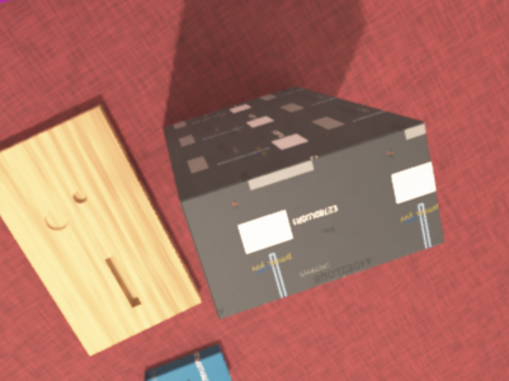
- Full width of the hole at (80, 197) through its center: 0.01 m
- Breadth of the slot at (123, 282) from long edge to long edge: 0.01 m
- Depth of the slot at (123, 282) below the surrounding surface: 0.01 m
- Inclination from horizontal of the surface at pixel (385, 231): 0 degrees
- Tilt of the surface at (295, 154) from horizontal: 90 degrees
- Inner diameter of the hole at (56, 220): 0.02 m
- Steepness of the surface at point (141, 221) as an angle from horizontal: 0 degrees
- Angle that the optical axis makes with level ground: 71 degrees
